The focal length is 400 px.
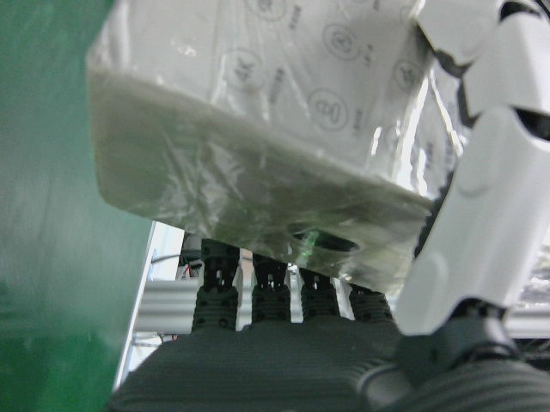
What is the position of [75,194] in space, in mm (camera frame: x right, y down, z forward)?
(-128, -9, 255)

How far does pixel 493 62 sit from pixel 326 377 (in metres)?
0.064

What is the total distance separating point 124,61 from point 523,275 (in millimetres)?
81

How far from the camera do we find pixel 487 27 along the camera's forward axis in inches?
2.95

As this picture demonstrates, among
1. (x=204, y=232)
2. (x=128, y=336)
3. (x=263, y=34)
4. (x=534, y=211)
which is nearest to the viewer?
(x=534, y=211)

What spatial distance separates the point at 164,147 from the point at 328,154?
38 millimetres

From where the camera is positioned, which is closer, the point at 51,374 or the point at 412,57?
the point at 412,57

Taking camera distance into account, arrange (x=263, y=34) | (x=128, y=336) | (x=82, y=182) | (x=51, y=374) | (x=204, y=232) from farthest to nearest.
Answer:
1. (x=128, y=336)
2. (x=82, y=182)
3. (x=51, y=374)
4. (x=204, y=232)
5. (x=263, y=34)

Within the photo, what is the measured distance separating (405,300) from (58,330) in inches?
9.03

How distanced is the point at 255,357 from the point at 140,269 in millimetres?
302

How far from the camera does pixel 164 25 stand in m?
0.081

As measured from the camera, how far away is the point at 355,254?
0.405 ft

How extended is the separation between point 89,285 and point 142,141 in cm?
21.6

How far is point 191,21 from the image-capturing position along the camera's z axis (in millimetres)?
83

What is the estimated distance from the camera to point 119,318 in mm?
317

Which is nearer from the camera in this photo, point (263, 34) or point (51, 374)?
point (263, 34)

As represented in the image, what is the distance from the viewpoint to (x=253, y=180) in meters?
0.097

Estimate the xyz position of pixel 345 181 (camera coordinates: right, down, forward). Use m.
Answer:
(0.015, -0.006, 0.089)

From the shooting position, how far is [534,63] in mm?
65

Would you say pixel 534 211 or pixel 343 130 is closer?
pixel 534 211

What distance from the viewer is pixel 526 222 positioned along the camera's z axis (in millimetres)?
64

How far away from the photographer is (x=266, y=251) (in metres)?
0.134

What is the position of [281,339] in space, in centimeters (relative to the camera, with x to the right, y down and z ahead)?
(0.1, 2.9, 8.7)
